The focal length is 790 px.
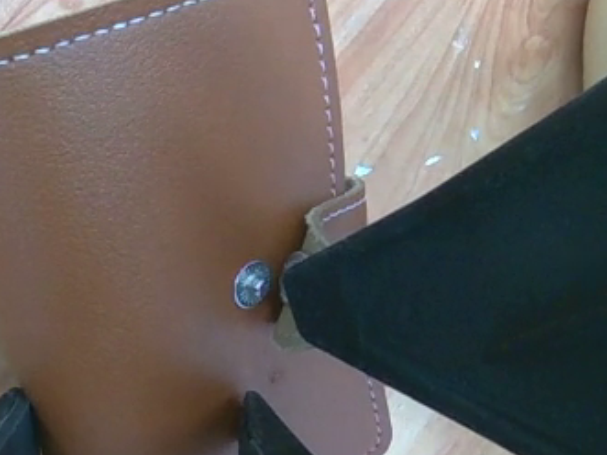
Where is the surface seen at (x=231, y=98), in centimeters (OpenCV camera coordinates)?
(-1.2, -2.1, 12.9)

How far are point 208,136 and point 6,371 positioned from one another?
5.9cm

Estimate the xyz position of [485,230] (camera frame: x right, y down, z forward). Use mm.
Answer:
(23, 1, 110)

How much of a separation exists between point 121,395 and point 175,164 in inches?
1.55

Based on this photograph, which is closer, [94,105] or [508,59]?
[94,105]

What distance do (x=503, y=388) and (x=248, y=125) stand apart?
57 millimetres

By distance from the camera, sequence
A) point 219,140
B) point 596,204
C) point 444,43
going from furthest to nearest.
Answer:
point 444,43
point 219,140
point 596,204

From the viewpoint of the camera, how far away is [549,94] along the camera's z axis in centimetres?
21.8

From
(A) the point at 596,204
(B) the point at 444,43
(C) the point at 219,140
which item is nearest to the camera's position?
(A) the point at 596,204

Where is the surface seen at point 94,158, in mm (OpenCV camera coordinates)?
(-32, -10, 116)

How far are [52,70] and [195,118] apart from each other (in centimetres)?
2.5

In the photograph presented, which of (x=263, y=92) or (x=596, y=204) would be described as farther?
(x=263, y=92)

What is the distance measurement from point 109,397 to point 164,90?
0.166 ft

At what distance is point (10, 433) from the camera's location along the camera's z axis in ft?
0.36

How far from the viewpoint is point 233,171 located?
132mm

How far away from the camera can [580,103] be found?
9.8 centimetres

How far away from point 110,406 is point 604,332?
7.5 centimetres

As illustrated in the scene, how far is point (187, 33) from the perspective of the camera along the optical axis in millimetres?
122

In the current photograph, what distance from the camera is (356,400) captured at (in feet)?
0.54

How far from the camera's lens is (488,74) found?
20.4 cm

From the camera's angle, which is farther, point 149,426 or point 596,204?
point 149,426

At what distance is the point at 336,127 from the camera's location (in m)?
0.15

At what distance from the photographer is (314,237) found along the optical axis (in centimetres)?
14.3
